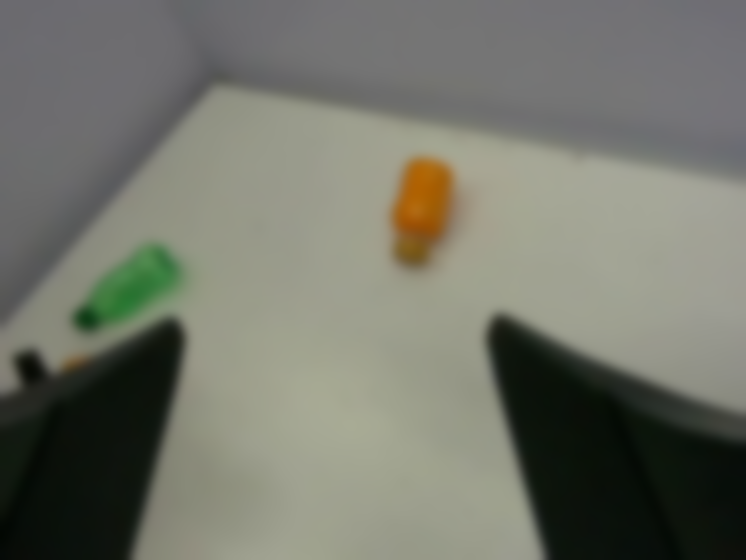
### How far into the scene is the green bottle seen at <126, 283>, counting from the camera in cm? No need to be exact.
68 centimeters.

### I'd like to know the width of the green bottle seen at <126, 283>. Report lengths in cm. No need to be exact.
6 centimeters.

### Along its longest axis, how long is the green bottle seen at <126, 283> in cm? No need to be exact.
16 centimeters.

